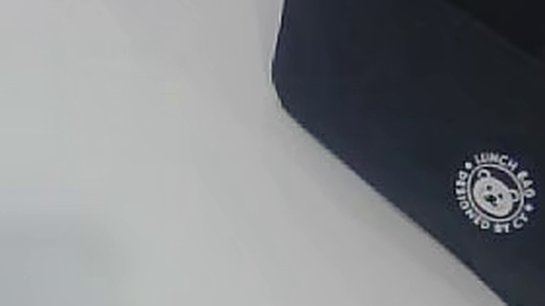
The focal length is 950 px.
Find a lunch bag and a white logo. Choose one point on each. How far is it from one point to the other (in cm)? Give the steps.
Lunch bag: at (536, 30), depth ≈ 32.5 cm
White logo: at (497, 194), depth ≈ 36.2 cm
Difference in the image plane ≈ 5.4 cm
Depth difference = 36.2 − 32.5 = 3.7 cm
Distance = √(difference in the image plane² + depth difference²) = √(5.4² + 3.7²) = 6.5 cm
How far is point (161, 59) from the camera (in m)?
0.495
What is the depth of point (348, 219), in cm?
42.3
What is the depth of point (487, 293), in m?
0.397
